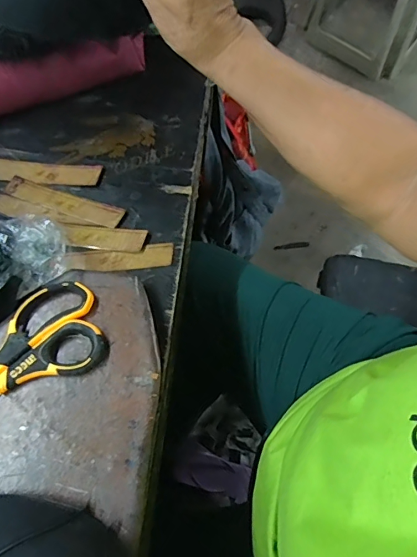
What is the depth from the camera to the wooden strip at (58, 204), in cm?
44.2
